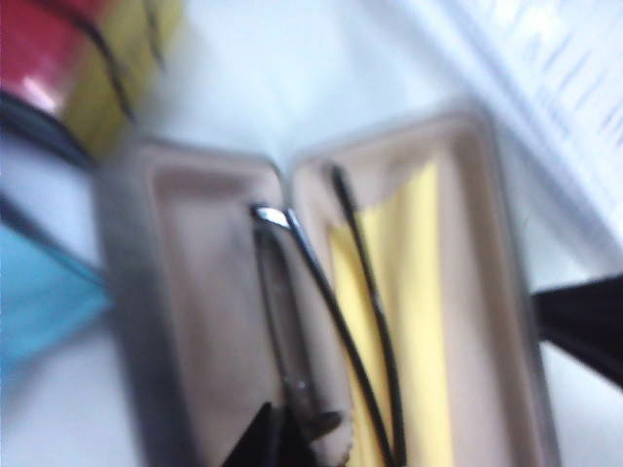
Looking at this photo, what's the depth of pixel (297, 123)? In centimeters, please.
15.2 centimeters

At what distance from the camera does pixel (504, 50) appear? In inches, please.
6.6 inches

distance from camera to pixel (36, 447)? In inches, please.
5.1 inches

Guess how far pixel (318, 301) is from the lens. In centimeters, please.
14.0 centimeters

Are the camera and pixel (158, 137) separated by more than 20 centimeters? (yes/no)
No

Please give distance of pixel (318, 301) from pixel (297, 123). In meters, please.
0.061 meters

